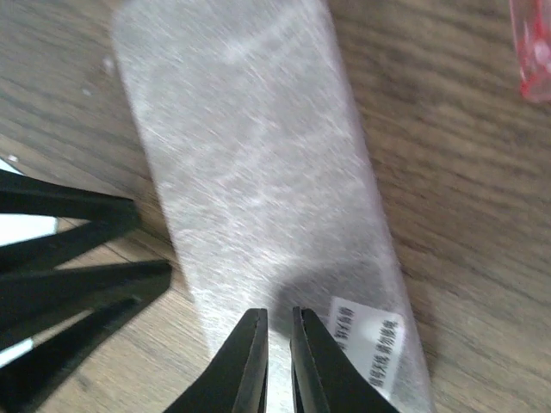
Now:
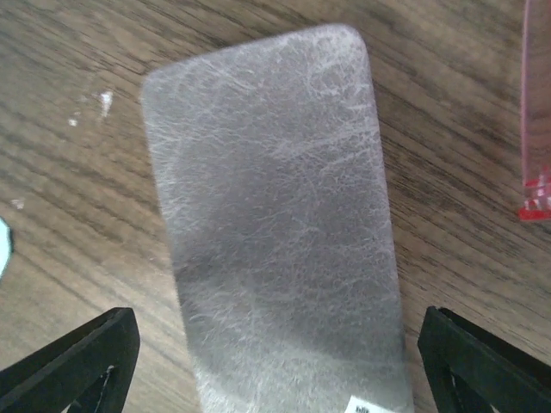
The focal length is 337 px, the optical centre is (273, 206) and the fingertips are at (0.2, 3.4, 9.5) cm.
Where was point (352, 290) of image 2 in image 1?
[317, 183]
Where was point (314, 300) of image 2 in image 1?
[283, 201]
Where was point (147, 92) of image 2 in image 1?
[115, 29]
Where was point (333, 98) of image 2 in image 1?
out of view
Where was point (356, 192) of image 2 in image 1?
[305, 77]
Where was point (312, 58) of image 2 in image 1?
out of view
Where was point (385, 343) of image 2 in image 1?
[358, 236]
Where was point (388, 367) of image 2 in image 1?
[365, 262]
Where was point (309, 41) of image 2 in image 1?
out of view
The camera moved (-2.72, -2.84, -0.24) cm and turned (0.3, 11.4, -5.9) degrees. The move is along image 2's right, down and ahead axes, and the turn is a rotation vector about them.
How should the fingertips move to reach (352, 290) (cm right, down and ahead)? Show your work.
Match in image 1: (317, 183)
Lens distortion: small
With the camera's turn undone = (317, 183) rotated by (-0.3, -11.4, 5.9) degrees = (252, 186)
Parallax in y = 186 - 290 = -104 px
Pixels from centre = 186 - 206 = -20 px
Depth = (focal length * move down - pixels from centre * move ahead) / parallax = (337 * (-2.84) - (-20) * (-0.24)) / (-104) = (-957.08 - 4.8) / (-104) = -961.88 / (-104) = 9.2 cm
Right of the camera = (x - centre x) * depth / focal length = (352 - 273) * 9.2 / 337 = 2.2 cm
Down from the camera = (y - centre y) * depth / focal length = (290 - 206) * 9.2 / 337 = 2.3 cm
From the fingertips = (right, down, depth) - fingertips = (2.2, 2.3, 9.2) - (0.2, 3.4, 9.5) = (2.0, -1.1, -0.3) cm
Between the fingers? maybe
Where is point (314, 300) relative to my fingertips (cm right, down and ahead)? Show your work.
Match in image 1: (283, 201)
Lens distortion: small
With the camera's turn undone = (283, 201) rotated by (-0.3, -11.4, 5.9) degrees = (216, 200)
Parallax in y = 200 - 300 = -100 px
Pixels from centre = 200 - 206 = -6 px
Depth = (focal length * move down - pixels from centre * move ahead) / parallax = (337 * (-2.84) - (-6) * (-0.24)) / (-100) = (-957.08 - 1.44) / (-100) = -958.52 / (-100) = 9.6 cm
Right of the camera = (x - centre x) * depth / focal length = (314 - 273) * 9.6 / 337 = 1.2 cm
Down from the camera = (y - centre y) * depth / focal length = (300 - 206) * 9.6 / 337 = 2.7 cm
From the fingertips = (right, down, depth) - fingertips = (1.2, 2.7, 9.6) - (0.2, 3.4, 9.5) = (1.0, -0.7, 0.1) cm
Between the fingers? yes
